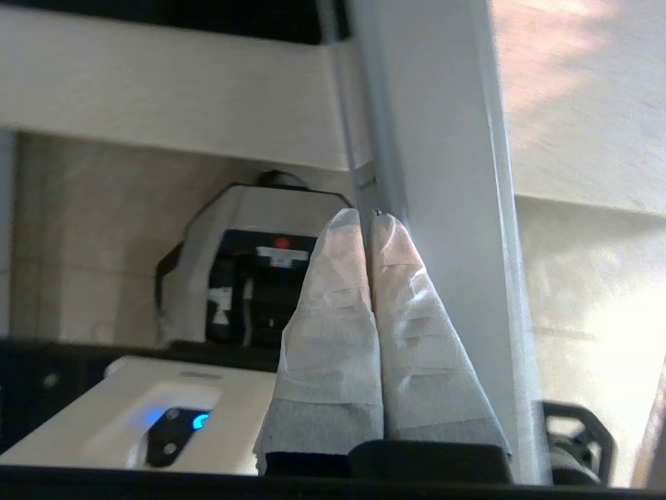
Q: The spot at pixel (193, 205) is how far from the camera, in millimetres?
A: About 1175 millimeters from the camera.
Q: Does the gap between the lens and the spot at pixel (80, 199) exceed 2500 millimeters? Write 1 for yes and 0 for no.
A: 0
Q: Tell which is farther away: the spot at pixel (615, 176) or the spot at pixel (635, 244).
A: The spot at pixel (635, 244) is the farther one.
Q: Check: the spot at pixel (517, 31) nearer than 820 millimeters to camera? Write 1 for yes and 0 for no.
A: 1
